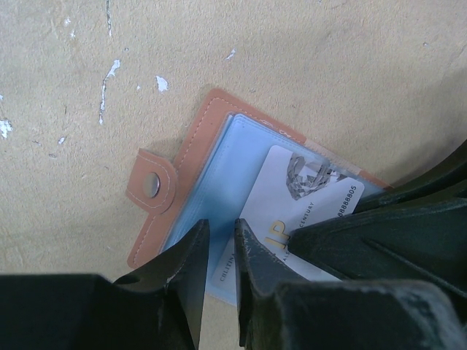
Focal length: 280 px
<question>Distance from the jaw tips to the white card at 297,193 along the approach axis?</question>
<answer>1.4 cm</answer>
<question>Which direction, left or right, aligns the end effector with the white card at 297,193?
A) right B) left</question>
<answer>A</answer>
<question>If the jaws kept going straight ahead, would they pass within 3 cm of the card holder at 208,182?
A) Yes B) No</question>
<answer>A</answer>
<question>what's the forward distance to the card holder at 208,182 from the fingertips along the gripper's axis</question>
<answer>1.3 cm</answer>
